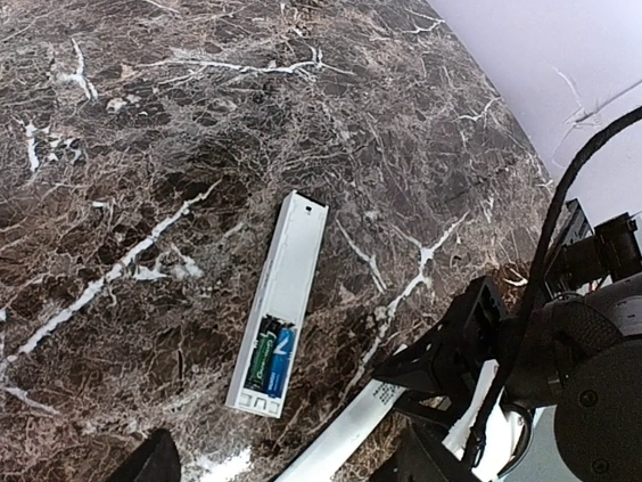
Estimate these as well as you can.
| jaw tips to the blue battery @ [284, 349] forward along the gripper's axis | 4.7 inches |
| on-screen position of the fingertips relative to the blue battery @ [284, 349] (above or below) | below |
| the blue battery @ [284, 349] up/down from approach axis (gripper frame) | down by 2.6 inches |
